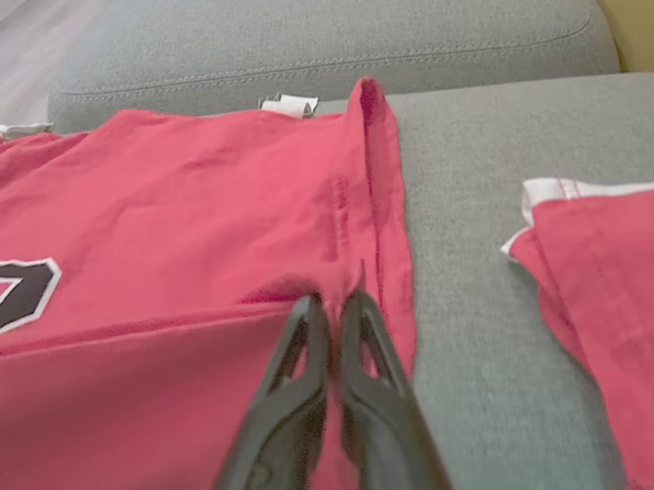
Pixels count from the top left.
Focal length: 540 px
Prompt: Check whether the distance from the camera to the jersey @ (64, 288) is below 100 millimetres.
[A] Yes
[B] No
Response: B

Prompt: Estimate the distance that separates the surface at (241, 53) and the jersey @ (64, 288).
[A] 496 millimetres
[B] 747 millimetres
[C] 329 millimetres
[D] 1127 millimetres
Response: C

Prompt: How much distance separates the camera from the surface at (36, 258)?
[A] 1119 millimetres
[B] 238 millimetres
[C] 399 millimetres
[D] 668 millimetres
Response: B

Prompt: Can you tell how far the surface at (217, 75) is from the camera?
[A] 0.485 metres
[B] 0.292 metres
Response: A

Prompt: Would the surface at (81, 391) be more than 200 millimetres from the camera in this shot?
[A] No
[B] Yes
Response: A

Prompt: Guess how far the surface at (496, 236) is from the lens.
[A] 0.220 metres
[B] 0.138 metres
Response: A

